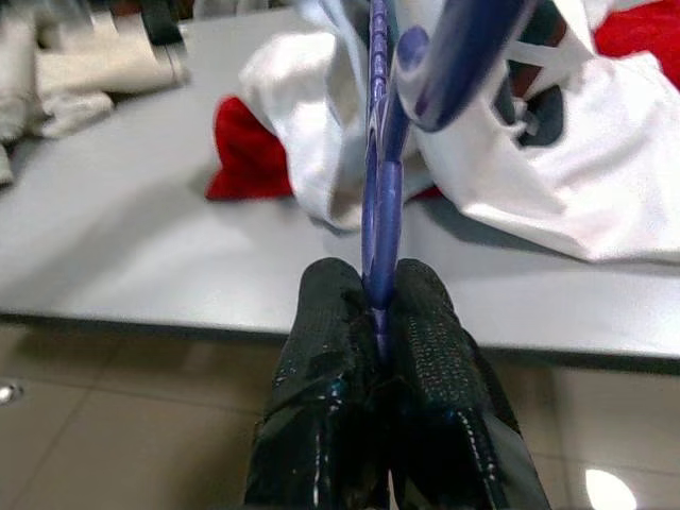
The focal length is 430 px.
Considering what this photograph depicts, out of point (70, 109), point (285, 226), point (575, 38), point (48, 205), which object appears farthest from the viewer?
point (70, 109)

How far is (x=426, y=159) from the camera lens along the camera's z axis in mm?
236

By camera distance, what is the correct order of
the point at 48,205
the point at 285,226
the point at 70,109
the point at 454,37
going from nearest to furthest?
the point at 454,37
the point at 285,226
the point at 48,205
the point at 70,109

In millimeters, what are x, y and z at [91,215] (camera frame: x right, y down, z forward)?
(-208, -30, 360)

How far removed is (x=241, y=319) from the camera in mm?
250

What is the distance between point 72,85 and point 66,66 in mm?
37

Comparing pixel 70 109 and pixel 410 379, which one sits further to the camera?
pixel 70 109

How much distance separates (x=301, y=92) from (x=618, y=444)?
90.1 cm

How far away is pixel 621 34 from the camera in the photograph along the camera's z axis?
37.0 centimetres

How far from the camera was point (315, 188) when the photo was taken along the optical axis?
0.273 m

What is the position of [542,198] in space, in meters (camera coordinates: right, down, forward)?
(0.121, -0.032, 0.258)

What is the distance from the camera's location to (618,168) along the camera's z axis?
0.265 meters

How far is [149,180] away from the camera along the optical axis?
1.280ft

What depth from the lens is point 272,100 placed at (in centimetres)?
31.1

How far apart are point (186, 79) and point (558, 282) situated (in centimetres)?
53.3

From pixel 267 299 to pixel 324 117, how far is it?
12.4cm

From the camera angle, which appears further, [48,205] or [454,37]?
[48,205]

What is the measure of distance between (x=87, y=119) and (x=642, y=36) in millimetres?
585

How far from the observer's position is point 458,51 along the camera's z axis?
54 mm

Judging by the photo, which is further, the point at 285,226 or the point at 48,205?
the point at 48,205

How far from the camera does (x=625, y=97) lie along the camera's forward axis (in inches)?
11.08

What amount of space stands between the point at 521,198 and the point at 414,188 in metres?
0.068

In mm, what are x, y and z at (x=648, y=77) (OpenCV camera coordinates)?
(208, -118, 291)
